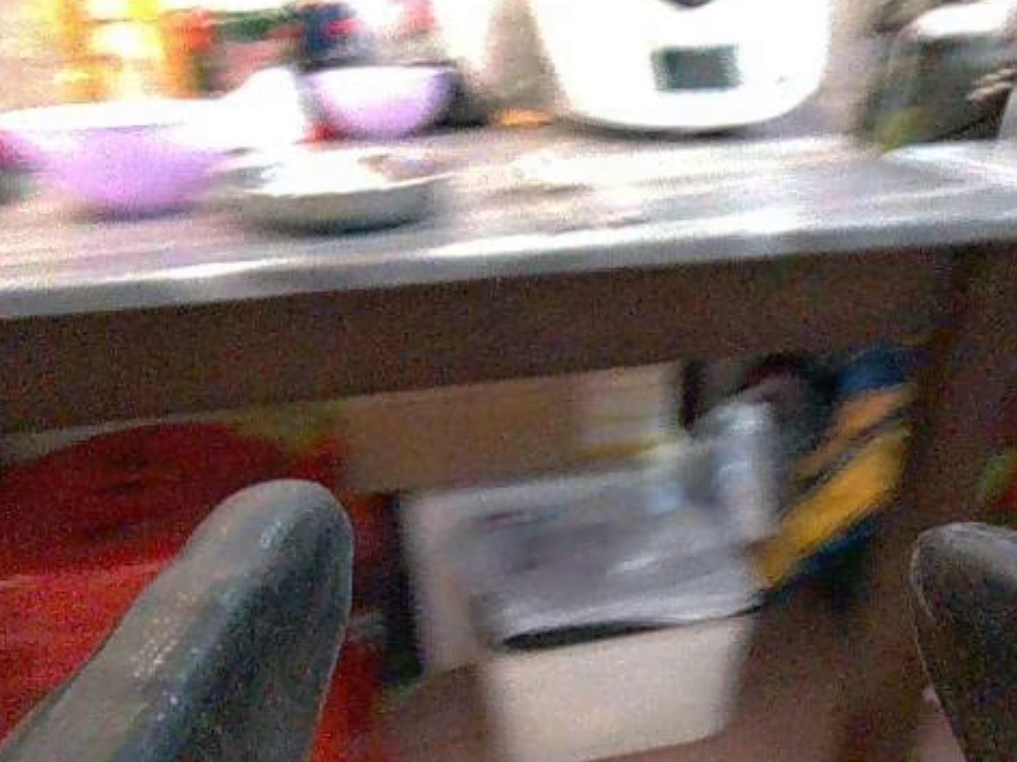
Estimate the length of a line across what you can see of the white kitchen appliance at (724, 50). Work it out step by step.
Physical size ≈ 29.5 cm
Edge pixels: (545, 50), (825, 50)
Size in pixels = 825 − 545 = 280 px
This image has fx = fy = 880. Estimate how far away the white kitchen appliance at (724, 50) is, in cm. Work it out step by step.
Distance from the camera = focal length × physical size / size in pixels = 880 × 29.5 / 280 = 92.7 cm
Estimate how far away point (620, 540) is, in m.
1.067
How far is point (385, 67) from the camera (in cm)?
104.6
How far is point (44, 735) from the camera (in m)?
0.060
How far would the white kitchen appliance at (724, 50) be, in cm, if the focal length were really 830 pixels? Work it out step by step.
Distance from the camera = focal length × physical size / size in pixels = 830 × 29.5 / 280 = 87.4 cm
